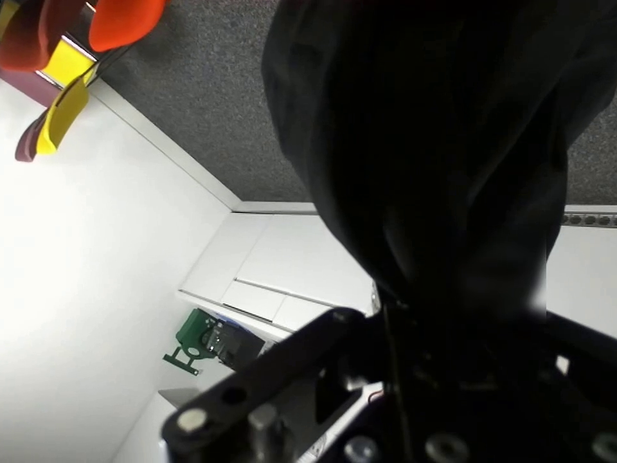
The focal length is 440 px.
<question>Let me know the depth of the spot at (114, 209). I need it in m.</question>
<answer>I'd say 2.99 m.</answer>
<question>Depth reading at the spot at (177, 254)? I need it in m.</question>
<answer>Maybe 3.29 m.</answer>
<question>what depth is the spot at (589, 131) at
I need it in m.</question>
<answer>It's roughly 1.36 m from the lens.</answer>
<question>Tell me the distance between the spot at (152, 174) and the spot at (69, 407). I need it in m.</question>
<answer>I'd say 1.60 m.</answer>
<question>Check which of the spot at (216, 259) and the spot at (245, 135) is farther from the camera.</question>
<answer>My answer is the spot at (216, 259).</answer>
<question>If I drew a straight line from the spot at (589, 131) to the spot at (245, 135), how long would it be? I need it in m.</question>
<answer>My estimate is 1.76 m.</answer>
<question>How distant is the spot at (216, 259) from the spot at (114, 209)? I need it in m.</question>
<answer>I get 0.75 m.</answer>
<question>How far is the spot at (152, 174) from me, looking through this camera? I need it in m.</question>
<answer>Maybe 3.13 m.</answer>
